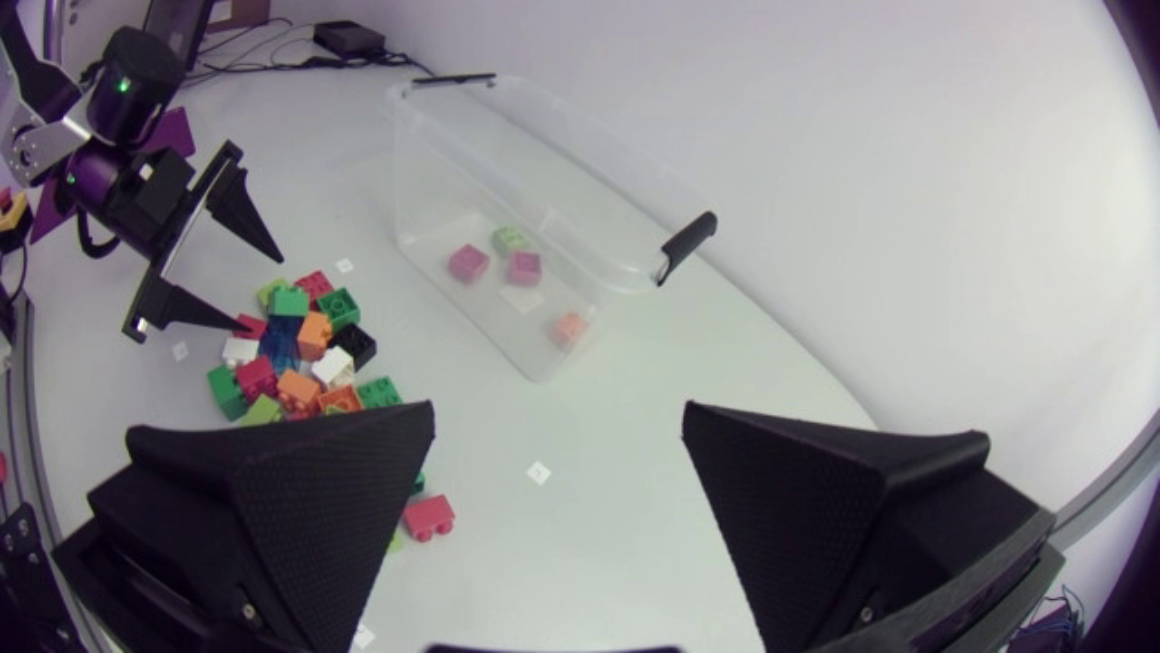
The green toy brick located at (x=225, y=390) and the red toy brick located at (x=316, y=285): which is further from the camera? The red toy brick.
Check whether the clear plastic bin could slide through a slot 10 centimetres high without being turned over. No.
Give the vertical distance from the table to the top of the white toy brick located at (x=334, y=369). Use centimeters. 3.2 centimetres.
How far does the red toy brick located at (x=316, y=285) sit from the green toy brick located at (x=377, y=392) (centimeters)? 12.9 centimetres.
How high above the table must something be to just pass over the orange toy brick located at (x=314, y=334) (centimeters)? 3.2 centimetres.
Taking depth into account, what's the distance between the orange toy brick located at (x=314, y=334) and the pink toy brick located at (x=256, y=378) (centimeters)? 6.3 centimetres.
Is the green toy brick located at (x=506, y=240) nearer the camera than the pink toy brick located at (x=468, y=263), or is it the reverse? The green toy brick.
